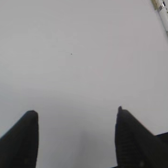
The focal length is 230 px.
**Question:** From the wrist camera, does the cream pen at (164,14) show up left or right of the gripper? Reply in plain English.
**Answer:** Horizontally, the cream pen at (164,14) is offset from the gripper to the right.

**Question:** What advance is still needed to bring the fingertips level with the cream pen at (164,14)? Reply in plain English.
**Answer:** Measured along the approach axis, the fingertips are short of the cream pen at (164,14) by 0.223 m.

